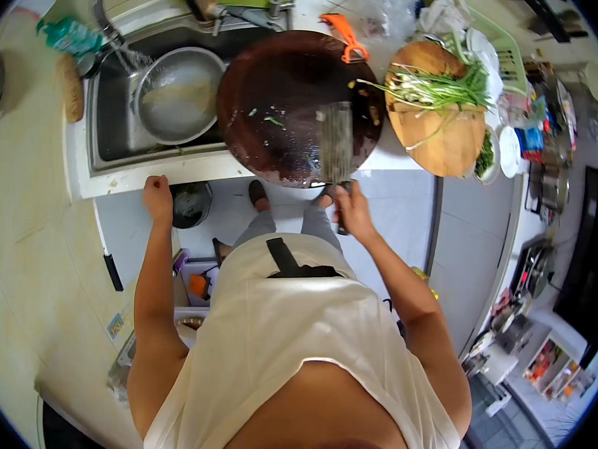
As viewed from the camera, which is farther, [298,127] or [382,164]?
[382,164]

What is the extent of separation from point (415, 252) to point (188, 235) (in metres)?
1.62

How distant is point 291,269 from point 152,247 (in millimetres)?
284

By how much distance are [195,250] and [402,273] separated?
1.27 metres

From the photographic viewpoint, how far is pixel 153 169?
499 millimetres

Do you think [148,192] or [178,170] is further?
[178,170]

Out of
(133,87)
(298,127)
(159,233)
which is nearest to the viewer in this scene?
(159,233)

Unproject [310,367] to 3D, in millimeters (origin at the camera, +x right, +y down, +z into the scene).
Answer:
(14, 156, 215)

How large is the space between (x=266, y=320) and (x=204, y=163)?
0.40m

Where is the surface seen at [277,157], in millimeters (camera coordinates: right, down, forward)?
(-47, -145, 486)

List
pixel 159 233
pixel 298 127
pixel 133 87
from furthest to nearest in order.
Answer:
pixel 133 87
pixel 298 127
pixel 159 233

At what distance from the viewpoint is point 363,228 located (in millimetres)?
436

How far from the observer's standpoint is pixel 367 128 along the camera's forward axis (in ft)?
1.59

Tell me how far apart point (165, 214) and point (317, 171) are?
13.74 inches

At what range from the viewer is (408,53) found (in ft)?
1.09

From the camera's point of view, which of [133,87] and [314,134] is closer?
[314,134]

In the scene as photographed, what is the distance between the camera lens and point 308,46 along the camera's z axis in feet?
1.36

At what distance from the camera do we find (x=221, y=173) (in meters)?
0.52

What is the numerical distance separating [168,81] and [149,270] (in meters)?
0.55

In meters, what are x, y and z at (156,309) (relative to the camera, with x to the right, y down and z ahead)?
(-0.256, 0.158, 0.338)

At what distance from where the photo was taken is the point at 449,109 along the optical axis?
1.214 feet

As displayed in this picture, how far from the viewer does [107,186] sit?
18.89 inches

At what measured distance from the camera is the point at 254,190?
1275 mm
